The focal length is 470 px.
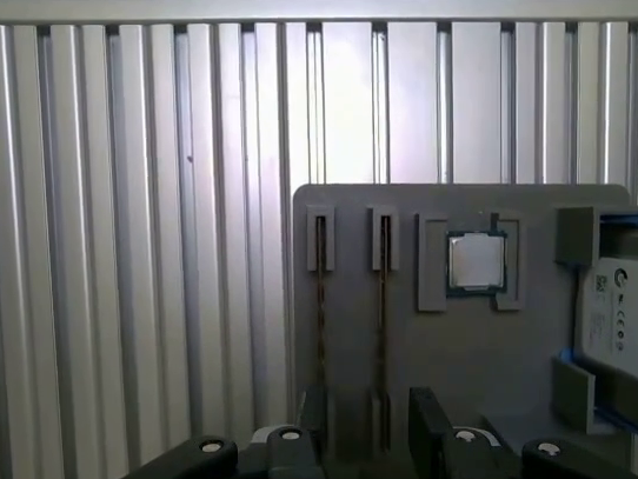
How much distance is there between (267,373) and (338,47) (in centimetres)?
20.3

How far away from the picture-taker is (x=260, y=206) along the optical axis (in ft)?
0.94

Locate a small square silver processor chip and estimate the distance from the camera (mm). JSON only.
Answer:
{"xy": [474, 263], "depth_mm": 266}

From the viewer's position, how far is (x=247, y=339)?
28.7 centimetres

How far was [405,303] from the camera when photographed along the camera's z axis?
0.28m

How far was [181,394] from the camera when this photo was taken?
28.9cm

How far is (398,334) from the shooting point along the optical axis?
0.911 ft

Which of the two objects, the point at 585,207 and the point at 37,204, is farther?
the point at 37,204

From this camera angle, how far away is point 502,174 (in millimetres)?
284

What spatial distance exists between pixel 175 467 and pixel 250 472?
1.6 centimetres

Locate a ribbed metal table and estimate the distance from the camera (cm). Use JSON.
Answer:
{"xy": [133, 265], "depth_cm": 28.7}

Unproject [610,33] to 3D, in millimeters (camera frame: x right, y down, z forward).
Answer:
(178, -126, 280)

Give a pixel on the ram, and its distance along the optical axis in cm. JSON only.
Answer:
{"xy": [383, 312], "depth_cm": 27.5}

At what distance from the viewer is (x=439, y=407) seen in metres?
0.13

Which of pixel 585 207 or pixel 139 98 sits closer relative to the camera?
pixel 585 207

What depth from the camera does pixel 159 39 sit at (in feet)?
0.93

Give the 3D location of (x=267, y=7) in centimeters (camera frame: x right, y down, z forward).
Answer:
(-3.0, -13.8, 28.1)

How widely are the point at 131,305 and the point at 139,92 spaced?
129 mm

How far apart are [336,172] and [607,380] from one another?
7.57 inches

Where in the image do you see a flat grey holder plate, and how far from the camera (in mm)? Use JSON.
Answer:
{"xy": [474, 368], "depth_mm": 279}
